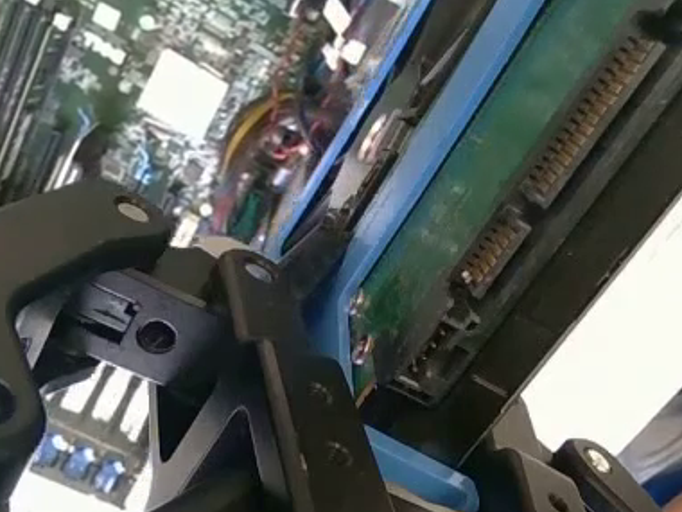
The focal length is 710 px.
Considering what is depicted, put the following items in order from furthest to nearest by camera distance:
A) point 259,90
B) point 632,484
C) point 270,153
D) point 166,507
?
point 259,90 > point 270,153 > point 632,484 > point 166,507

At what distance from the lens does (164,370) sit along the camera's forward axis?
109 millimetres

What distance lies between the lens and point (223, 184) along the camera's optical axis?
0.420 meters

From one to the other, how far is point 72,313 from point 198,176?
1.295ft

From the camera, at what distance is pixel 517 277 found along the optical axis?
0.106m

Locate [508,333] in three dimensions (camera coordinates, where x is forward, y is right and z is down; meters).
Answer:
(0.109, 0.026, 0.012)

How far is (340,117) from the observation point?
420 mm

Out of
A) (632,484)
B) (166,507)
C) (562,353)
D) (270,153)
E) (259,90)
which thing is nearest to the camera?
(166,507)

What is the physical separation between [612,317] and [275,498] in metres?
0.540

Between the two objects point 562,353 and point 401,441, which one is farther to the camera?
point 562,353

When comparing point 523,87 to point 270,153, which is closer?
point 523,87

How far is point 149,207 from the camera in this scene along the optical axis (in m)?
0.113

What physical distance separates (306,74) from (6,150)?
0.213 metres

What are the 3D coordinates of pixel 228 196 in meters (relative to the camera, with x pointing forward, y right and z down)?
(0.423, -0.066, -0.034)

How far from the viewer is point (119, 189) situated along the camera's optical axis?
4.47 inches

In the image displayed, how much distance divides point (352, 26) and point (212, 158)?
0.460 ft

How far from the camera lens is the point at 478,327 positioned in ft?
0.358

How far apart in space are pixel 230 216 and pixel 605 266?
35.1cm

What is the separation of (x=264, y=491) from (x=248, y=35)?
1.355 ft

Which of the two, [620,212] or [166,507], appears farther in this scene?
[620,212]

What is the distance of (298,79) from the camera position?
16.69 inches

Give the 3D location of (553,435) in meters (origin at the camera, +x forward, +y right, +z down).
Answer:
(0.613, 0.187, 0.157)

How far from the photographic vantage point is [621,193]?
0.101 meters
